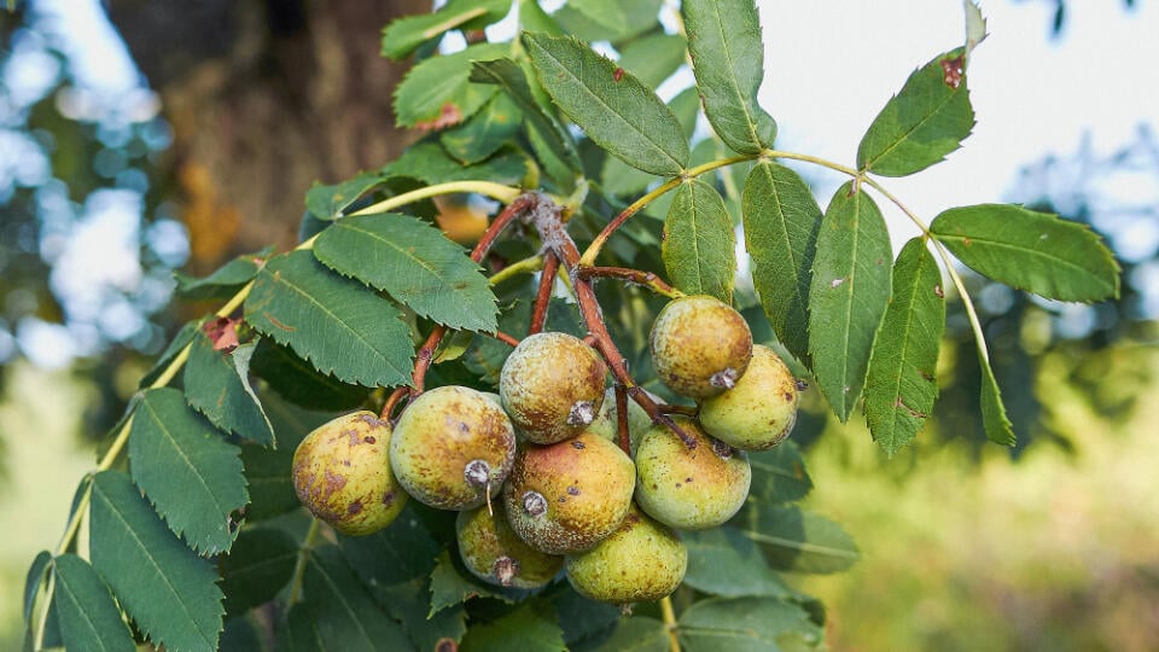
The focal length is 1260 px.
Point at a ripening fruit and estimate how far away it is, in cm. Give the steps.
Location: (569, 493)
Edge pixels: (508, 520), (632, 464)
Span in pixels = √((632 - 508)² + (520 - 464)²) = 136 px
Physical span ≈ 2.7 cm
Depth = focal length · physical span / span in pixels = 1260 · 2.7 / 136 = 25.0 cm
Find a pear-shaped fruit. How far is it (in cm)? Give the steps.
Location: (453, 448)
Edge pixels: (402, 485), (502, 409)
Span in pixels = √((502 - 402)² + (485 - 409)²) = 126 px
Physical span ≈ 2.5 cm
Depth = focal length · physical span / span in pixels = 1260 · 2.5 / 126 = 25.0 cm
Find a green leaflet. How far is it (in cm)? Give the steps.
Location: (848, 295)
Edge pixels: (838, 415), (850, 181)
Span in pixels = √((850 - 838)² + (415 - 181)²) = 234 px
Physical span ≈ 4.9 cm
Depth = focal length · physical span / span in pixels = 1260 · 4.9 / 234 = 26.4 cm
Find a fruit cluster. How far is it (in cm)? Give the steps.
Location: (569, 455)
Edge pixels: (304, 502), (793, 415)
Span in pixels = √((793 - 304)² + (502 - 415)²) = 497 px
Physical span ≈ 10.0 cm
Depth = focal length · physical span / span in pixels = 1260 · 10.0 / 497 = 25.4 cm
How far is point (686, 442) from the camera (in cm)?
25.8
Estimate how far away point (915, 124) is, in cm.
27.4
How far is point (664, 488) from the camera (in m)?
0.255
